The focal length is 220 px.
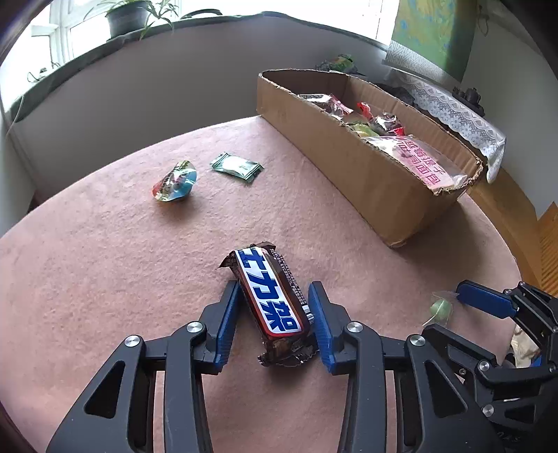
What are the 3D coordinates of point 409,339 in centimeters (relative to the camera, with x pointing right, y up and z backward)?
(5.3, -4.3, -6.5)

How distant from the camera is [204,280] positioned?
127mm

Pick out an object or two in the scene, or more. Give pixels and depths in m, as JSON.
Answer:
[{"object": "flat green sachet", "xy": [237, 167], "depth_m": 0.185}, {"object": "brown chocolate bar", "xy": [270, 300], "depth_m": 0.102}, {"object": "crumpled multicoloured foil wrapper", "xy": [174, 181], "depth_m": 0.153}]

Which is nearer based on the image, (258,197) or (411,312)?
(411,312)

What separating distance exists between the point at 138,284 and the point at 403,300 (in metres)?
0.179

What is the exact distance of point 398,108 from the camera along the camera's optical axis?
22.7cm

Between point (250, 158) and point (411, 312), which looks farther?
point (250, 158)

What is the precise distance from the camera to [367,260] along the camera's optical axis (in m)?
0.141

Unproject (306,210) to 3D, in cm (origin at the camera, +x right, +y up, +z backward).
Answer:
(2.5, 1.6, -16.6)

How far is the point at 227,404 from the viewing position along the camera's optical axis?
0.083 metres

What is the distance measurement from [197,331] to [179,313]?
0.048 meters

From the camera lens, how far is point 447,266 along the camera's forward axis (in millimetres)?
138

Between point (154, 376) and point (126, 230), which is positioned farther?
point (126, 230)

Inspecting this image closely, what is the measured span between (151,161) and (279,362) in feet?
0.728

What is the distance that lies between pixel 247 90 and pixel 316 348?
75.1 cm

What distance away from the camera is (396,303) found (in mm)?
121

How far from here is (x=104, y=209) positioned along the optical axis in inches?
6.10

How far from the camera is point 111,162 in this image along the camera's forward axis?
51.6 cm
